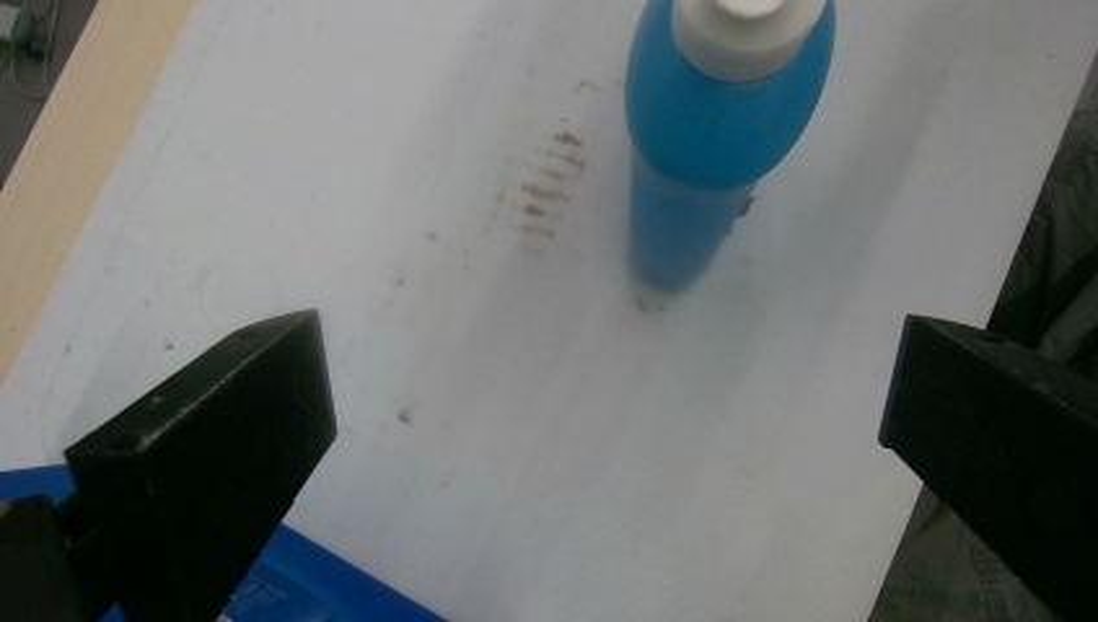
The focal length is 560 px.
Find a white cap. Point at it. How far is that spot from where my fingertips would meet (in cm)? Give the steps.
Where the fingertips would meet: pixel (597, 348), depth ≈ 11.4 cm
White cap: pixel (741, 37), depth ≈ 12.1 cm
Ahead = object depth - fingertip depth = 12.1 - 11.4 = 0.7 cm
Right of the fingertips ≈ 3.2 cm
Down from the fingertips ≈ -6.7 cm
Distance = √(ahead² + right² + down²) = √(0.7² + 3.2² + (-6.7)²) = 7.5 cm
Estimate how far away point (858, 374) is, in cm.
28.9
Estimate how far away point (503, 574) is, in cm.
29.8
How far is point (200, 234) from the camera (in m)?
0.342
